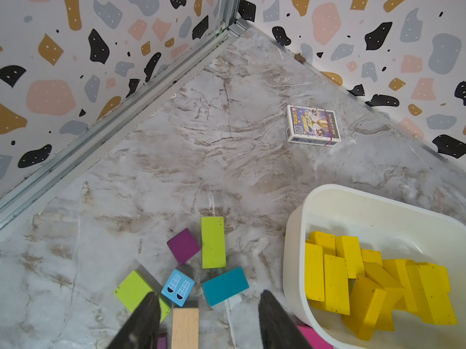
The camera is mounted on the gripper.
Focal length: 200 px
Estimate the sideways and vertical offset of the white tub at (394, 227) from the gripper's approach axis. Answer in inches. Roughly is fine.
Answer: 10 inches to the right, 4 inches down
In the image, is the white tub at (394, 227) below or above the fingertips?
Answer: above
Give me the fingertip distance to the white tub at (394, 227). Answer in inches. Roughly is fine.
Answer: 13 inches
